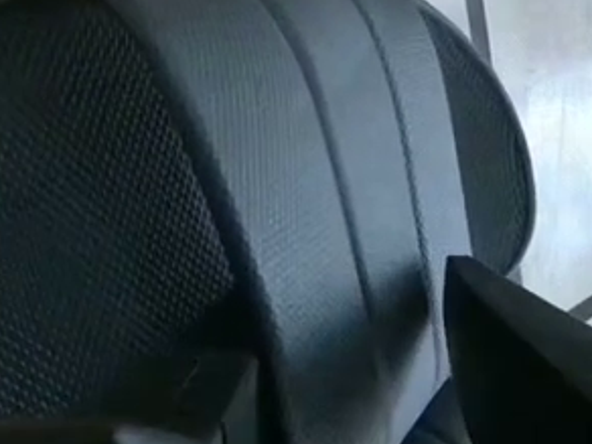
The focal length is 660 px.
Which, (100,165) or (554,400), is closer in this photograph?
(554,400)

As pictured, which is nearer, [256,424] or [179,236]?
[256,424]

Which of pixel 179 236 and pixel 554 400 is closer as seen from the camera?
pixel 554 400

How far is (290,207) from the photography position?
0.328 feet

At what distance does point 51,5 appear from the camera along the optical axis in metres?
0.09

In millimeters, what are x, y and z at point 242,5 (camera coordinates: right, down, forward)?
(-8, -34, 99)

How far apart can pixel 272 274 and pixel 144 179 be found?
0.02 meters

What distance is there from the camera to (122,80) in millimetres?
95

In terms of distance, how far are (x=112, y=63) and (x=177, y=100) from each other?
11mm

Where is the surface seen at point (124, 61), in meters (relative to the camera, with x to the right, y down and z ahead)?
(-0.025, -0.023, 0.095)

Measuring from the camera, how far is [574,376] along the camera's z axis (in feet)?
0.22

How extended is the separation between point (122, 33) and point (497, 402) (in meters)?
0.07

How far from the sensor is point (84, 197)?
0.323ft

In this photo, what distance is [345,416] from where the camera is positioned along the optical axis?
100 mm

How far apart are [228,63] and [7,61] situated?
32 millimetres

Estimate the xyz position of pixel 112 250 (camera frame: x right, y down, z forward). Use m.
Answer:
(-0.027, 0.004, 0.100)

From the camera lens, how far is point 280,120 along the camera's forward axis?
100mm

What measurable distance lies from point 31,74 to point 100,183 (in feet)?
0.06

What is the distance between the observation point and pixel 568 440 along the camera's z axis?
66 millimetres

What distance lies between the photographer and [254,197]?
96 millimetres
